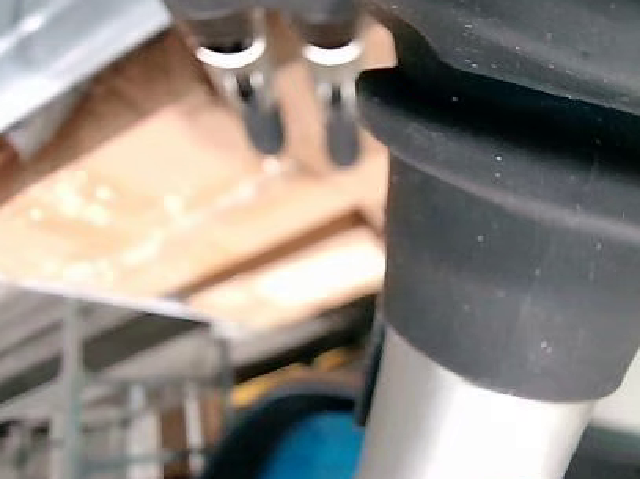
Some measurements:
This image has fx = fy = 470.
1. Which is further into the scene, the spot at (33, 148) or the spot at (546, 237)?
spot at (33, 148)
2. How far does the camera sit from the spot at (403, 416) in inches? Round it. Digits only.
3
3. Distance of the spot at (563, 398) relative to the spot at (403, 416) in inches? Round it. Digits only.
1
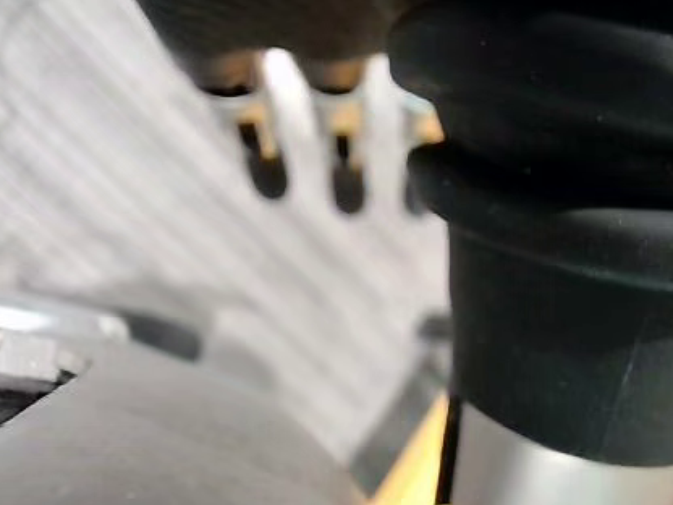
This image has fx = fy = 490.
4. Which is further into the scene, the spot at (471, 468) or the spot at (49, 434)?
spot at (49, 434)
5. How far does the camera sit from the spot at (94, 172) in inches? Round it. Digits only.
22
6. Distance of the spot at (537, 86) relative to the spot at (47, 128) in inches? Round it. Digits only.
24
